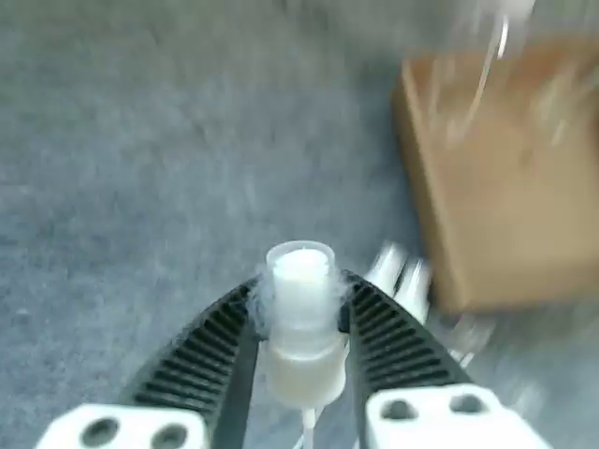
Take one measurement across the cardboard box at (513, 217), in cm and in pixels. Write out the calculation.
Actual span ≈ 15.4 cm
Endpoints: (494, 62), (525, 304)
Span in the image = sqrt((525 - 494)^2 + (304 - 62)^2) = 244 px
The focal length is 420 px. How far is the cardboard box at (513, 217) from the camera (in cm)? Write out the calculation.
Depth = focal length * actual span / span in the image = 420 * 15.4 / 244 = 26.5 cm
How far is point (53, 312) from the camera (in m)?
0.275
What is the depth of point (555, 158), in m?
0.290
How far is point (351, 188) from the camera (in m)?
0.290
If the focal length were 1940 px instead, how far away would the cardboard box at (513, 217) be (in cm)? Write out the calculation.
Depth = focal length * actual span / span in the image = 1940 * 15.4 / 244 = 122.4 cm
